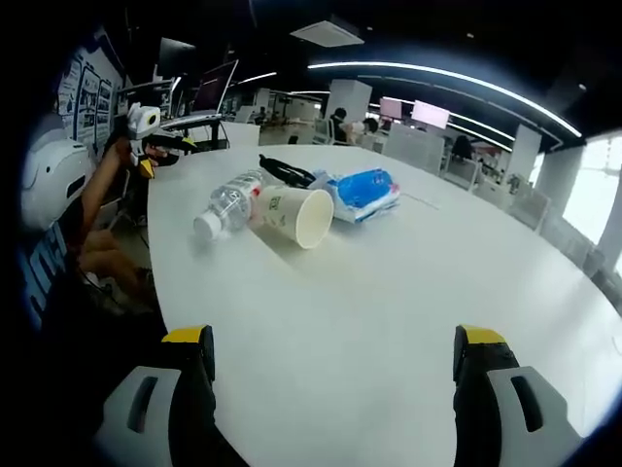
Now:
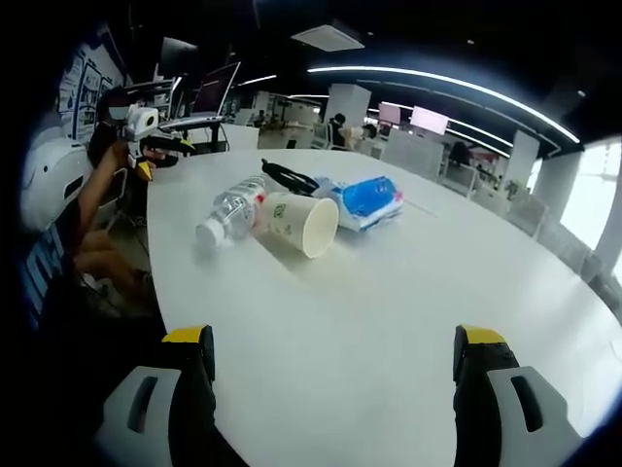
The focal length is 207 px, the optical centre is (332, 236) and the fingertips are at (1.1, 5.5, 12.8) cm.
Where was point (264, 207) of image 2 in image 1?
[260, 200]
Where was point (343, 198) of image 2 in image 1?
[338, 190]
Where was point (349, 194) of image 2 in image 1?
[344, 185]
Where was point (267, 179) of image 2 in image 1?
[264, 173]
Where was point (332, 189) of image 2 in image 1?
[328, 181]
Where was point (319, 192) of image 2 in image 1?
[315, 184]
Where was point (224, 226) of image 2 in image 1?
[221, 219]
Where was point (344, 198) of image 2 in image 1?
[339, 190]
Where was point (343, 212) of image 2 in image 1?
[338, 203]
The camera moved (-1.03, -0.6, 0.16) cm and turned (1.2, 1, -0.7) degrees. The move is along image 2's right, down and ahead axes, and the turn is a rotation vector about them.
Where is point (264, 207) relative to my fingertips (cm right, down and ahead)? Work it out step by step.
In image 1: (260, 200)
Lens distortion: small
Without the rotation = (260, 200) rotated by (-1.2, -1, 0.7) degrees = (257, 203)
Shift in x = 257 - 264 = -7 px, too small to triangulate
Estimated depth: about 25.7 cm
Right of the camera: about -8.8 cm
Down from the camera: about -3.7 cm
Offset = (right, down, depth) - fingertips = (-8.8, -3.7, 25.7) - (1.1, 5.5, 12.8) = (-9.9, -9.2, 12.9) cm
Between the fingers? no
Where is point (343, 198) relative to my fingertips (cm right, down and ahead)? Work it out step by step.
In image 1: (338, 190)
Lens distortion: small
Without the rotation = (338, 190) rotated by (-1.2, -1, 0.7) degrees = (335, 195)
Shift in x = 335 - 343 = -8 px, too small to triangulate
Estimated depth: about 29.2 cm
Right of the camera = (x - centre x) * depth / focal length = (343 - 332) * 29.2 / 207 = 1.6 cm
Down from the camera = (y - centre y) * depth / focal length = (198 - 236) * 29.2 / 207 = -5.4 cm
Offset = (right, down, depth) - fingertips = (1.6, -5.4, 29.2) - (1.1, 5.5, 12.8) = (0.5, -10.9, 16.4) cm
Between the fingers? no
